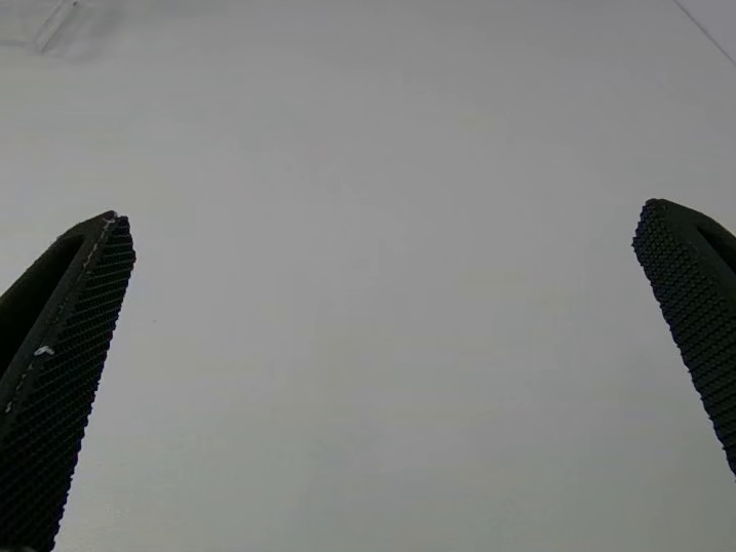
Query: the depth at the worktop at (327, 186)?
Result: 14.8in
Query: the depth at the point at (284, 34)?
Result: 20.2in
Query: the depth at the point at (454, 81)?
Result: 18.4in
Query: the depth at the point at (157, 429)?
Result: 10.3in
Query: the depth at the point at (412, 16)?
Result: 21.5in
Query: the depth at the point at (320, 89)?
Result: 17.9in
